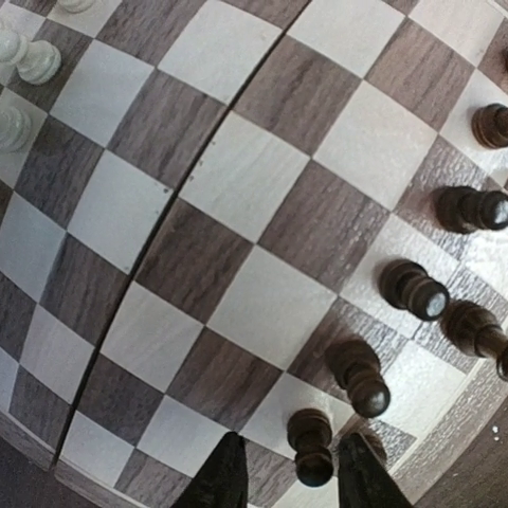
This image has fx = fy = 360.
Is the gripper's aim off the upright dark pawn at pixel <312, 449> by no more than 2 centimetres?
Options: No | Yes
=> Yes
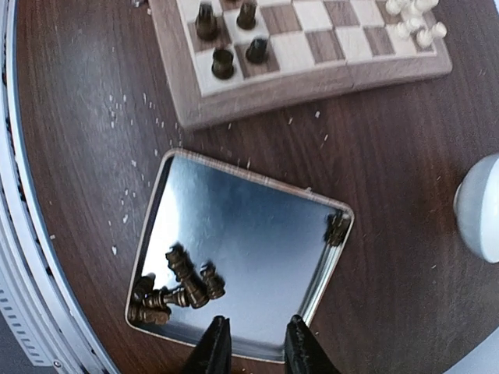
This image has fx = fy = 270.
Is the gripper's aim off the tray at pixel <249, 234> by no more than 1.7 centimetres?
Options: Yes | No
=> No
